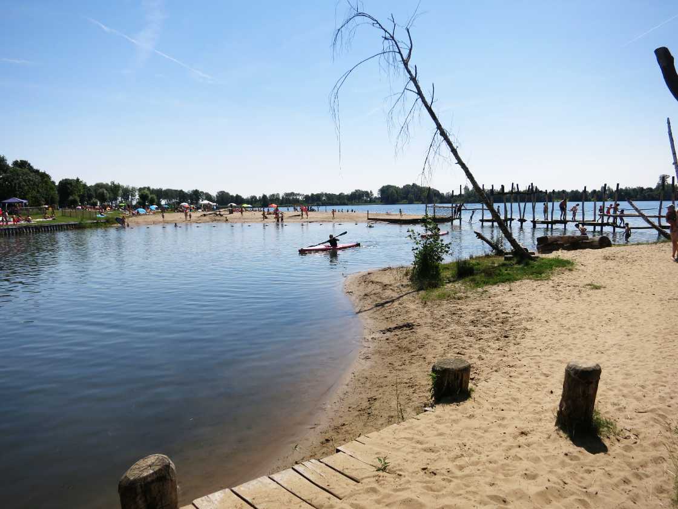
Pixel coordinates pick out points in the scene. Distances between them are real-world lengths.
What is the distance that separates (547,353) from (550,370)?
88 cm

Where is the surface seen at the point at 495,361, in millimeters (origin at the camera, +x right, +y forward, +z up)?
(3014, 7672, -2058)

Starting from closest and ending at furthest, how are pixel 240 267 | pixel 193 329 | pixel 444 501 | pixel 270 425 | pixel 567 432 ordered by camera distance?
1. pixel 444 501
2. pixel 567 432
3. pixel 270 425
4. pixel 193 329
5. pixel 240 267

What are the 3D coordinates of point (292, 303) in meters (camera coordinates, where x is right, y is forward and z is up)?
(-1.77, 15.21, -1.88)

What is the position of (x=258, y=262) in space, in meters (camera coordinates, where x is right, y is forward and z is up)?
(-5.38, 26.73, -0.51)

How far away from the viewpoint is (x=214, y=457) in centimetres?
597

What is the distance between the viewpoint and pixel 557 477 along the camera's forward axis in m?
4.11

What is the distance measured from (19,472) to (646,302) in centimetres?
1320

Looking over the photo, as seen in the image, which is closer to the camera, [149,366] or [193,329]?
[149,366]

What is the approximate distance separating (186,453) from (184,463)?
236 mm

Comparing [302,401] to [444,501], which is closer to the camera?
[444,501]

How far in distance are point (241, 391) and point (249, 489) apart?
4.01 m

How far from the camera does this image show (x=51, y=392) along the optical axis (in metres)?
8.34

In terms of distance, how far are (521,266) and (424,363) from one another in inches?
363

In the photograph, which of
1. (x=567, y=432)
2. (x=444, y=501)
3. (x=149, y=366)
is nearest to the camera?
(x=444, y=501)

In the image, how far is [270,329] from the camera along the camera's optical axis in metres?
12.0

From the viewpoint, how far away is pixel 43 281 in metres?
20.8

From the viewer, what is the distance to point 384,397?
24.1ft

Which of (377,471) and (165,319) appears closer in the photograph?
(377,471)

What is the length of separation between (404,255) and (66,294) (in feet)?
66.8

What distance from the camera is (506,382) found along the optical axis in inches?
259

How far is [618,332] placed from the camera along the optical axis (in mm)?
8188

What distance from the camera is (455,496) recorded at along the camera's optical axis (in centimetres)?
390
